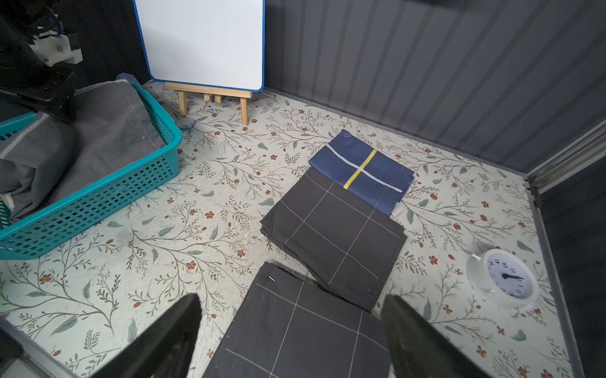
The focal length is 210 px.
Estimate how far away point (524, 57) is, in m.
0.43
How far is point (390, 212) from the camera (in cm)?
43.6
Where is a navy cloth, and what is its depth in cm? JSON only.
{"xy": [377, 194], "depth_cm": 46.0}
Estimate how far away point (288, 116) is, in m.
0.63
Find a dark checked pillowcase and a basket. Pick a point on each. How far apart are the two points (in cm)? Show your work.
Dark checked pillowcase: pixel (320, 223), depth ~ 41.9 cm
Basket: pixel (53, 225), depth ~ 34.6 cm
Gap across the image ~ 44.5 cm
Depth gap = 41.9 - 34.6 = 7.3 cm
Total distance = sqrt(gap across the image**2 + depth gap**2) = sqrt(44.5**2 + 7.3**2) = 45.1 cm
